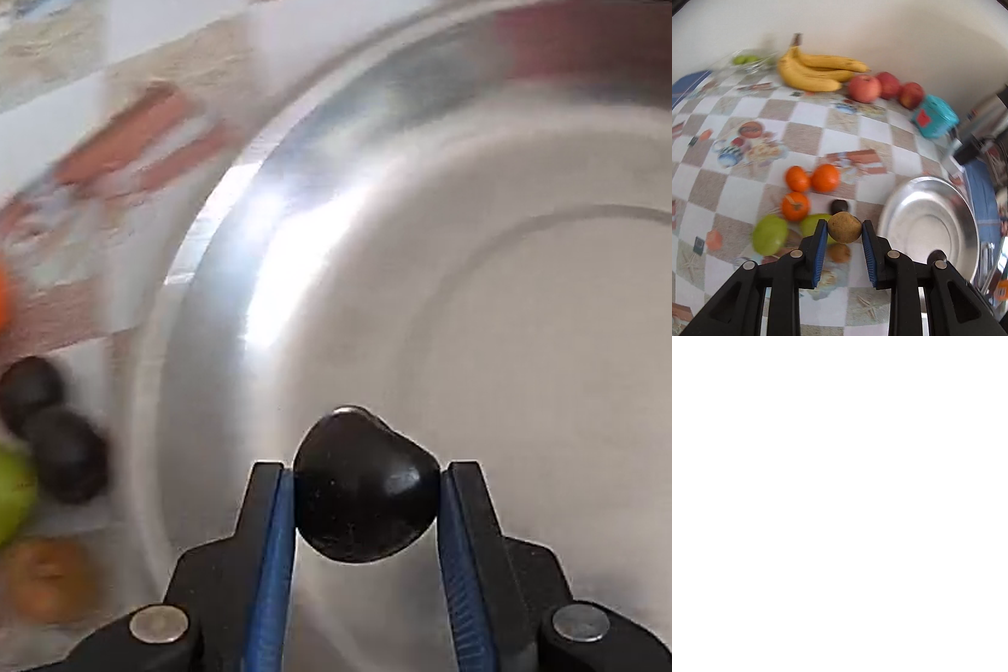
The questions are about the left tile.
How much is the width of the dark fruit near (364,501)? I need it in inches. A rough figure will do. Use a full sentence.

In reality, the dark fruit near (364,501) is 1 inch wide.

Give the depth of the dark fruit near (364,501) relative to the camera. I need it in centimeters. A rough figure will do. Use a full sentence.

The dark fruit near (364,501) appears at a camera distance of 12 centimeters.

